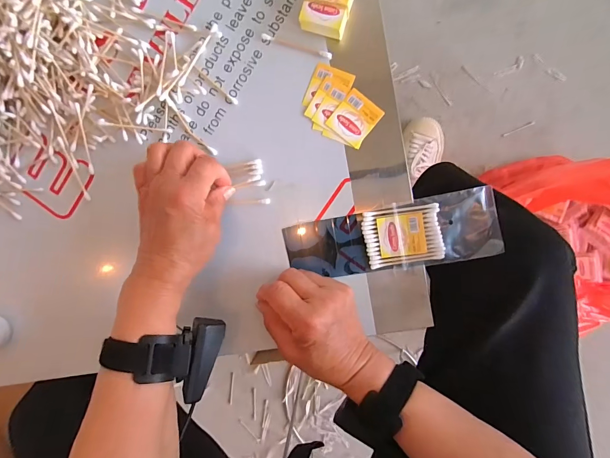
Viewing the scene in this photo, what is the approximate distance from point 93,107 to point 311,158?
23.5 centimetres

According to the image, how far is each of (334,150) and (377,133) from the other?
45mm

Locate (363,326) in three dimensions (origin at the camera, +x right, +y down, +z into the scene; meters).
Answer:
(0.059, 0.099, 0.328)

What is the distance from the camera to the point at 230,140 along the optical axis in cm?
33.4

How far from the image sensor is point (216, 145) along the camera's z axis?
1.099ft

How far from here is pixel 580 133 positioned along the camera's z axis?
686mm

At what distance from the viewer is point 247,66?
328 millimetres

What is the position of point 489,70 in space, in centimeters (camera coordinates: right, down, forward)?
(40.9, -35.3, 72.2)

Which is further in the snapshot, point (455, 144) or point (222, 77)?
point (455, 144)

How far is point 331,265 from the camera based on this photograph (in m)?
0.331

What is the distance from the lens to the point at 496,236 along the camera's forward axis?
0.306 meters

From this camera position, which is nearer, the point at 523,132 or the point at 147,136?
the point at 147,136

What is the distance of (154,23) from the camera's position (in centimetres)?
33.0

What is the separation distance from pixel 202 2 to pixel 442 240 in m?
0.338

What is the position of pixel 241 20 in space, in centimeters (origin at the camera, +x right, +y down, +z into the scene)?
(-6.4, -20.9, 32.5)

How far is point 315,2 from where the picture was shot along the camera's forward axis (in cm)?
29.4

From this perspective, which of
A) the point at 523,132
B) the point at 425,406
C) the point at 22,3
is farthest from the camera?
the point at 523,132

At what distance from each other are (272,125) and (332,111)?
61 mm

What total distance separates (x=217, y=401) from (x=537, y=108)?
102.9 cm

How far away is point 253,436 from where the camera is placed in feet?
2.689

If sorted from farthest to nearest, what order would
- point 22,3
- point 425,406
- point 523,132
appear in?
point 523,132, point 22,3, point 425,406

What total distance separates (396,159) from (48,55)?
357mm

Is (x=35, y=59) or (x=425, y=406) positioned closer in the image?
(x=425, y=406)
